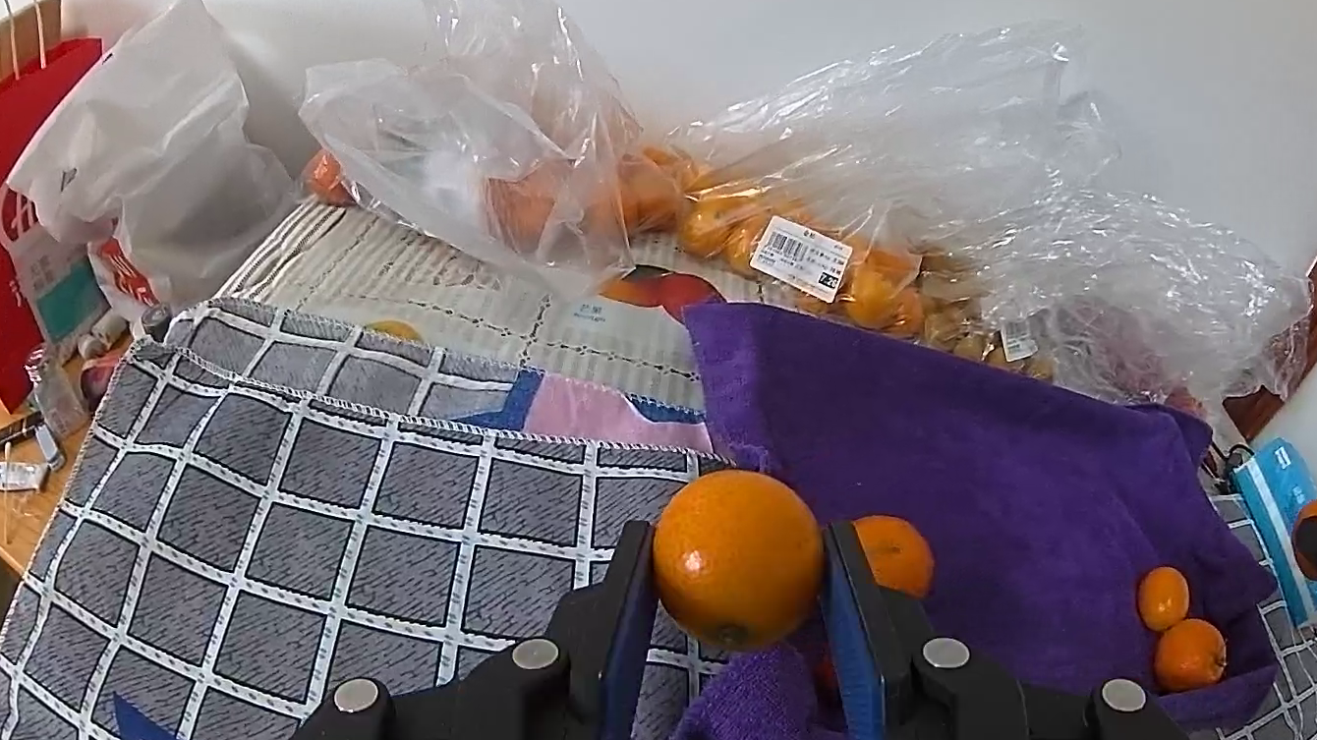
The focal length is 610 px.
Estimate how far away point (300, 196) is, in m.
0.289
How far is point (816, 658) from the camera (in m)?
0.192
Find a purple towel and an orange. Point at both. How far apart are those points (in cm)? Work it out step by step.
Purple towel: pixel (1045, 499), depth ~ 30.7 cm
Orange: pixel (739, 552), depth ~ 9.9 cm
Offset in the image plane ~ 17.7 cm
Depth offset = 30.7 - 9.9 = 20.8 cm
Straight-line distance = sqrt(offset in the image plane**2 + depth offset**2) = sqrt(17.7**2 + 20.8**2) = 27.3 cm
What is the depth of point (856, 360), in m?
0.299
